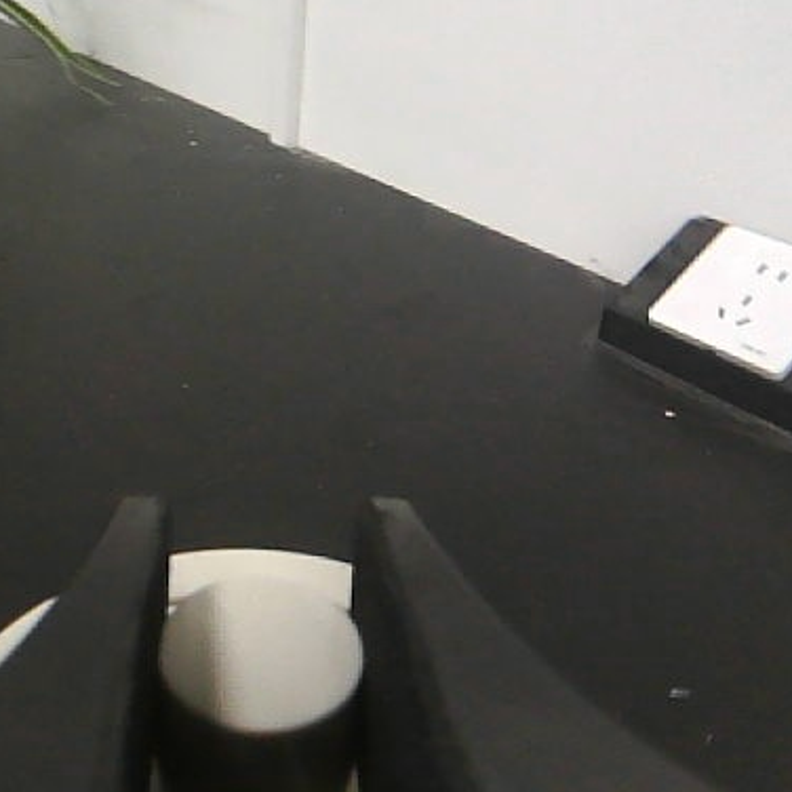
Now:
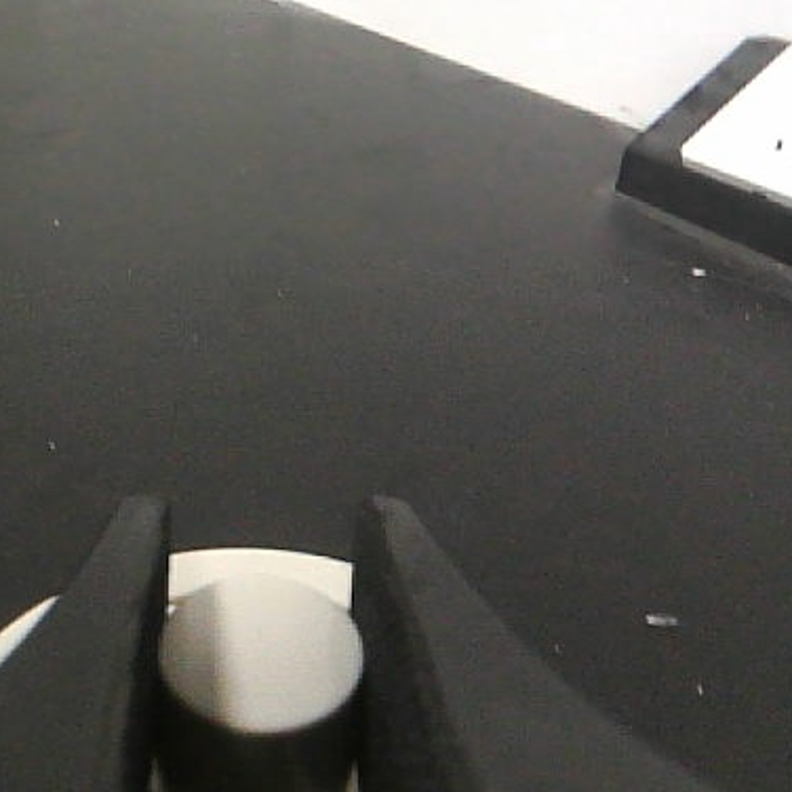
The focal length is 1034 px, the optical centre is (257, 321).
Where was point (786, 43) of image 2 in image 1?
[721, 225]
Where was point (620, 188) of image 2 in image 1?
[601, 338]
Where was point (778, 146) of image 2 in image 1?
[720, 313]
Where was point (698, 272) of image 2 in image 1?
[668, 414]
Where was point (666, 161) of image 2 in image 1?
[637, 320]
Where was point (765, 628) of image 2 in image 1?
[746, 690]
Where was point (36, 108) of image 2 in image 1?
[128, 273]
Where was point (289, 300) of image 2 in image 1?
[377, 449]
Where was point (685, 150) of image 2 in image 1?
[651, 313]
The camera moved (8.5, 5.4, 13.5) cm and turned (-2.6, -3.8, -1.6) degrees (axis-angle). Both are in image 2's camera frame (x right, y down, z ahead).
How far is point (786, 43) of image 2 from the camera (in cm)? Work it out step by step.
Same point in image 1: (721, 225)
Lens distortion: small
Without the rotation = (721, 225) rotated by (2.6, 3.8, 1.6) degrees = (812, 188)
Shift in y = 188 - 43 = 145 px
Pixels from centre = 188 - 321 = -133 px
Depth = (focal length * move down - pixels from centre * move ahead) / shift = (1034 * 5.4 - (-133) * 13.5) / 145 = (5583.6 - (-1795.5)) / 145 = 7379.1 / 145 = 50.9 cm
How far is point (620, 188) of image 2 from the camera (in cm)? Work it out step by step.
Same point in image 1: (601, 338)
Lens distortion: small
Without the rotation = (601, 338) rotated by (2.6, 3.8, 1.6) degrees = (679, 302)
Shift in y = 302 - 188 = 114 px
Pixels from centre = 302 - 321 = -19 px
Depth = (focal length * move down - pixels from centre * move ahead) / shift = (1034 * 5.4 - (-19) * 13.5) / 114 = (5583.6 - (-256.5)) / 114 = 5840.1 / 114 = 51.2 cm
